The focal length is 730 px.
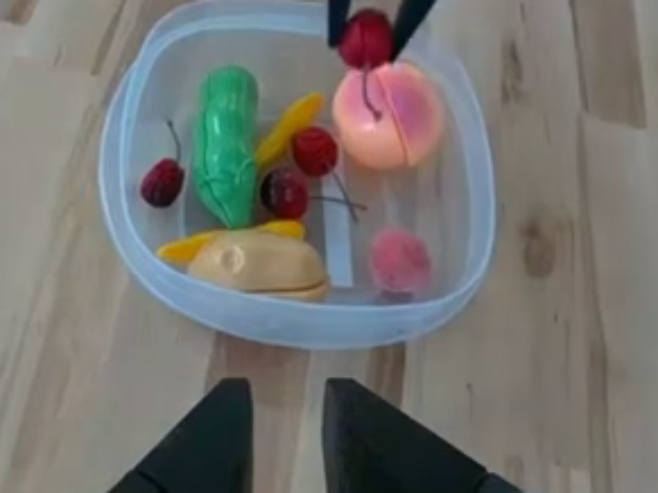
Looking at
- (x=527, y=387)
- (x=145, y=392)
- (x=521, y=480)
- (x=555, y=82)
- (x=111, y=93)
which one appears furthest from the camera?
(x=555, y=82)

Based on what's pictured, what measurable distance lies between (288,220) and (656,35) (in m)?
0.297

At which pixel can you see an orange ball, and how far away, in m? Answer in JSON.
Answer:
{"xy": [394, 116], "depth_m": 0.348}

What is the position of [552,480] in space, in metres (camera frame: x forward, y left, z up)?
(0.326, -0.096, -0.102)

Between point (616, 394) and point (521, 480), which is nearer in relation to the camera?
point (521, 480)

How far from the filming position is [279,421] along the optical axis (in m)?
0.309

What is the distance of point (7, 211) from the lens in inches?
12.80

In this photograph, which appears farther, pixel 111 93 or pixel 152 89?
pixel 111 93

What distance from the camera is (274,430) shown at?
306mm

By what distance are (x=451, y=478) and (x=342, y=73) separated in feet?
1.076

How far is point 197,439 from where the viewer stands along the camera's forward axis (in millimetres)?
80

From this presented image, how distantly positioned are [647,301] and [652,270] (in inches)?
0.78

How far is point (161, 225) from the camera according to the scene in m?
0.339

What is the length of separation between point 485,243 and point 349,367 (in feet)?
0.260

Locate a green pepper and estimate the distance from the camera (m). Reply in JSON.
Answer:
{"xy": [227, 134], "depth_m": 0.333}

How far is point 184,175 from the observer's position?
0.340 m

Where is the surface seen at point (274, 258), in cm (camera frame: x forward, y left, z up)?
(30.1, 2.3, -0.5)

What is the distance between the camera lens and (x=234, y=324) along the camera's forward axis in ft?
0.962

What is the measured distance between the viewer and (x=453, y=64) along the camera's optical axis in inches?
14.61
